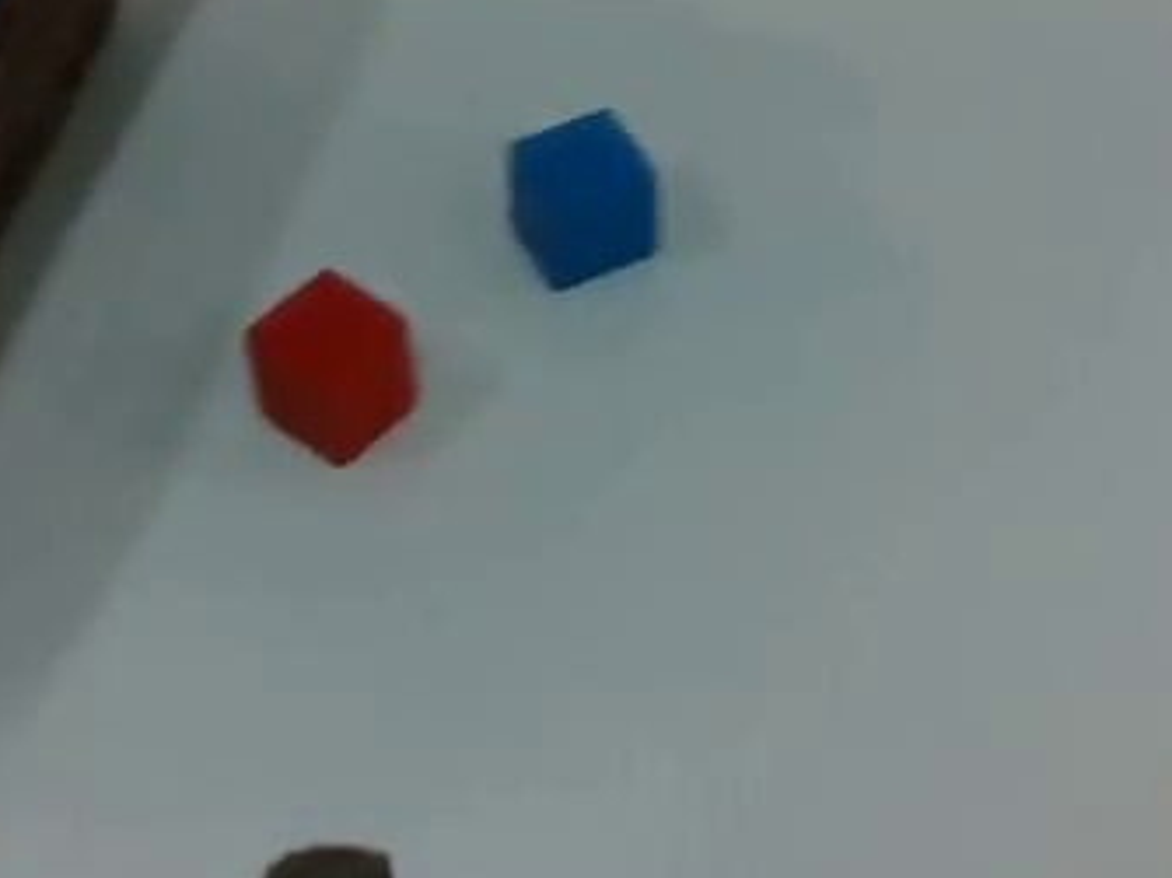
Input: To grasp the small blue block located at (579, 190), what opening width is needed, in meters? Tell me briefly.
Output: To grasp the small blue block located at (579, 190), the gripper must open about 0.039 m.
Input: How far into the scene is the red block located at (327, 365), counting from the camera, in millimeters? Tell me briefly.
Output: The red block located at (327, 365) lies at roughly 488 mm from the camera.
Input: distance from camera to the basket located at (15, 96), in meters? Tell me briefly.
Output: The camera sees the basket located at (15, 96) at a depth of 0.519 m.
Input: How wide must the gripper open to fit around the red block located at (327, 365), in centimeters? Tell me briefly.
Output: The true width of the red block located at (327, 365) is 3.9 cm.
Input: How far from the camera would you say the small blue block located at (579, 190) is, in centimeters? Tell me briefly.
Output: The small blue block located at (579, 190) appears at a camera distance of 51.9 cm.
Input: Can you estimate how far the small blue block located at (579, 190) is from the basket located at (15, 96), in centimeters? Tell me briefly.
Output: The basket located at (15, 96) and the small blue block located at (579, 190) are 13.9 cm apart.
